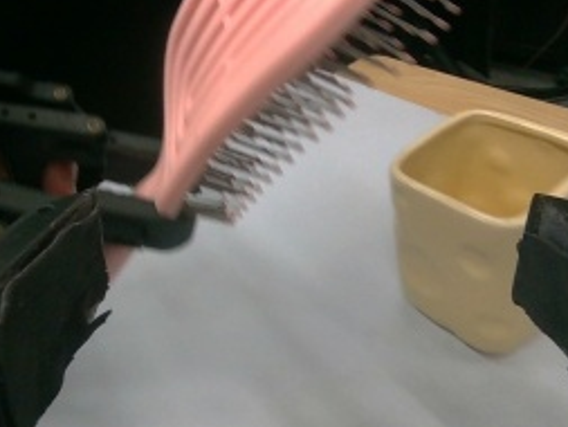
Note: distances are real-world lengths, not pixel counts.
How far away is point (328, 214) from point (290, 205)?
0.039 metres

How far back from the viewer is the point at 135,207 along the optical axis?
17.1 cm

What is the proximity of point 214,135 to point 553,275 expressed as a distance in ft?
0.280

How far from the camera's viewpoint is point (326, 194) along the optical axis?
43.8 cm

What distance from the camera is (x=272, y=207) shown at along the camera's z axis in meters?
0.440

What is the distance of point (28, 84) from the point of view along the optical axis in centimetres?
19.1

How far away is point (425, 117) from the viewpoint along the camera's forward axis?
49.7cm

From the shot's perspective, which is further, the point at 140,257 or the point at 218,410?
the point at 140,257

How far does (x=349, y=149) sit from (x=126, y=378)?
28.7 centimetres

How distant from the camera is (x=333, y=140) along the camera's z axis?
0.502m

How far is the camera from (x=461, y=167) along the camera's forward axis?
311 millimetres

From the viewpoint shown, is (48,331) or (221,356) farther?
(221,356)

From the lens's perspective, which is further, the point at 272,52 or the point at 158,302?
the point at 158,302

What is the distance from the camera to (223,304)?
14.49 inches

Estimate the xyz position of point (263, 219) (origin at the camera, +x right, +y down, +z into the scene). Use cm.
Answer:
(-1.8, 0.5, 43.2)

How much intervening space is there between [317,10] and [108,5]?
1038mm

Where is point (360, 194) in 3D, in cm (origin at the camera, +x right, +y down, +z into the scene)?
(6.6, -1.7, 42.9)
